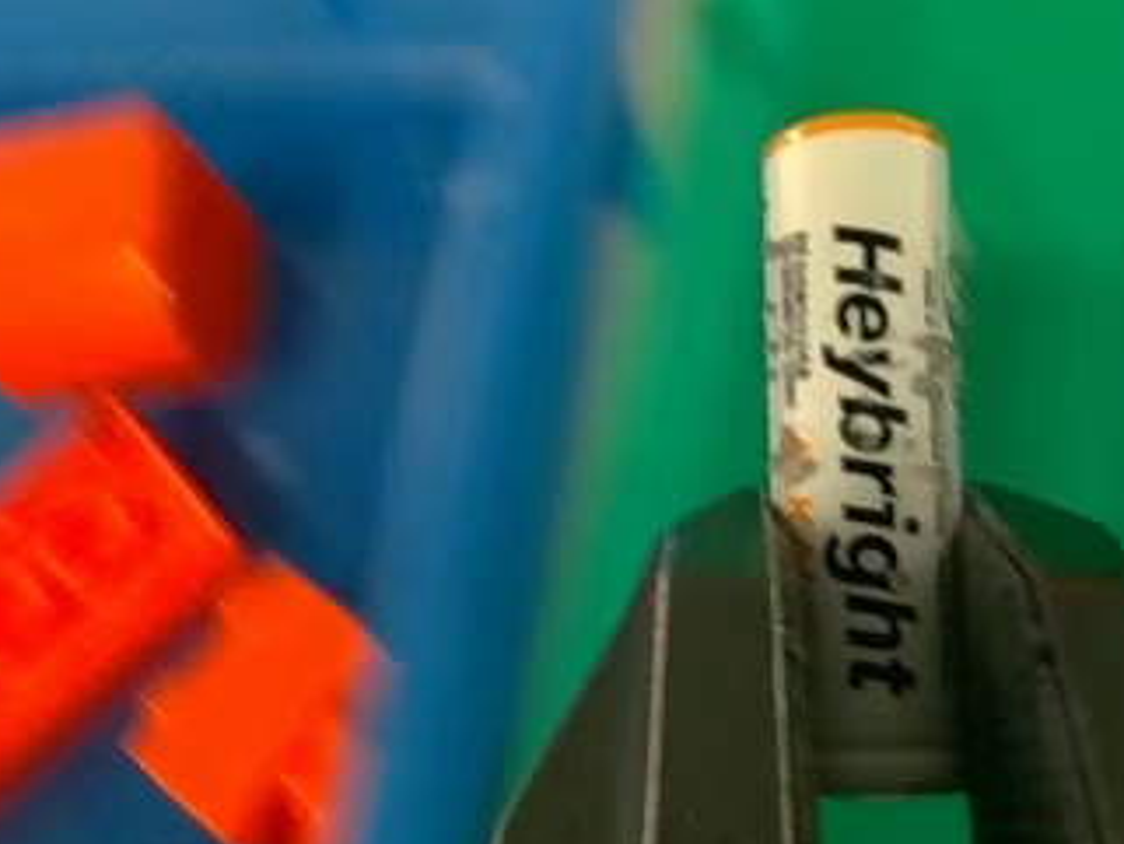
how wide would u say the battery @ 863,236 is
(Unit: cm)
1.2 centimetres.

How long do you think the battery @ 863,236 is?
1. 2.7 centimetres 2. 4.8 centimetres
2

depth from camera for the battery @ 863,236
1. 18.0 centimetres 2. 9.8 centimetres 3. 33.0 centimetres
2

